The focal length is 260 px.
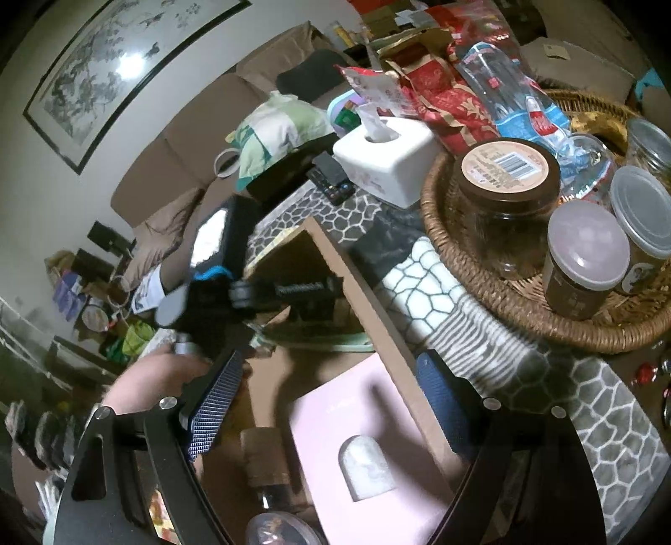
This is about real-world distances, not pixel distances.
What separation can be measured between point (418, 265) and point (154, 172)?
5.342 feet

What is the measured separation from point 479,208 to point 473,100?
0.529 ft

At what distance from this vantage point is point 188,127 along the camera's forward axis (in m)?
1.169

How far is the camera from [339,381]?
0.217 metres

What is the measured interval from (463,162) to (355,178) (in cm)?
23.3

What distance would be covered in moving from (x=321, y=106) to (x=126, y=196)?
4.377 feet

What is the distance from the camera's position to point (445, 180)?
265 mm

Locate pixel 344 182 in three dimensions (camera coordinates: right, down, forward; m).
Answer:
(0.027, -0.174, 0.444)

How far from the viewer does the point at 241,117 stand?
1209mm

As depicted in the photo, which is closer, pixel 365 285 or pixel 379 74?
pixel 365 285

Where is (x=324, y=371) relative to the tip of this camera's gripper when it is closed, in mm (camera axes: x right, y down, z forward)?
(-6, 69, 152)

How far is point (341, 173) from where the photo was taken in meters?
0.454

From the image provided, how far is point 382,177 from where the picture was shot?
0.307 m

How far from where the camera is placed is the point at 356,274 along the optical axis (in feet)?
0.757

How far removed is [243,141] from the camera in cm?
89.3

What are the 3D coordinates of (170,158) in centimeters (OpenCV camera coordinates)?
(-95.4, -72.2, 121.5)

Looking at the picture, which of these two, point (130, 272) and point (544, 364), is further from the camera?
point (130, 272)

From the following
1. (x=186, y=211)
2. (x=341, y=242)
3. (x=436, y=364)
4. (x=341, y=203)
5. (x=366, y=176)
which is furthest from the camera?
(x=186, y=211)

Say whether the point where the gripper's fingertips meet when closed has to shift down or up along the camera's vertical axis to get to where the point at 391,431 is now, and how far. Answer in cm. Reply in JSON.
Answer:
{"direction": "down", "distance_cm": 8.0}

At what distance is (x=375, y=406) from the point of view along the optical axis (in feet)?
0.614

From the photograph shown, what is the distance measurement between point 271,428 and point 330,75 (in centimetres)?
148.0

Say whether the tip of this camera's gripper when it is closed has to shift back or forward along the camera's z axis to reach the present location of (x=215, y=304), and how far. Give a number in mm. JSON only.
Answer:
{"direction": "forward", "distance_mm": 30}

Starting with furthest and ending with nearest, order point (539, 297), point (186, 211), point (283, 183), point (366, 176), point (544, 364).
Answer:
point (186, 211) > point (283, 183) > point (366, 176) > point (539, 297) > point (544, 364)

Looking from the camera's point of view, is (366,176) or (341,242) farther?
(341,242)

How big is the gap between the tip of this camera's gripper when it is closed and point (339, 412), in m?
0.106

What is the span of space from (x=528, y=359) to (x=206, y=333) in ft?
0.842

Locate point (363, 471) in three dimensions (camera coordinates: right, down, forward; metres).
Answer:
(0.027, 0.153, 0.162)
